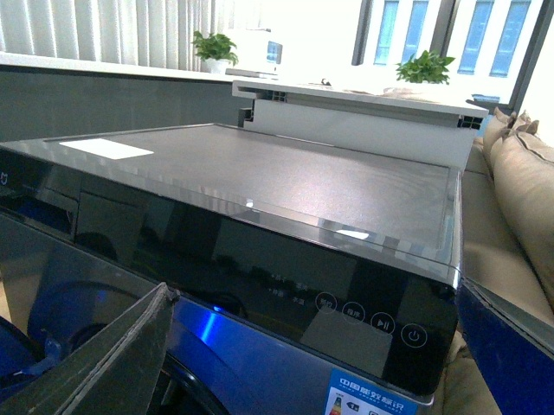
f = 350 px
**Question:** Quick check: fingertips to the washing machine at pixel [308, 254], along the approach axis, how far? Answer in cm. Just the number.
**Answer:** 15.4

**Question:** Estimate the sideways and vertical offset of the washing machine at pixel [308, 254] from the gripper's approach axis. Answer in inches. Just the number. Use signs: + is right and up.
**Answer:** (+0.7, -4.1)

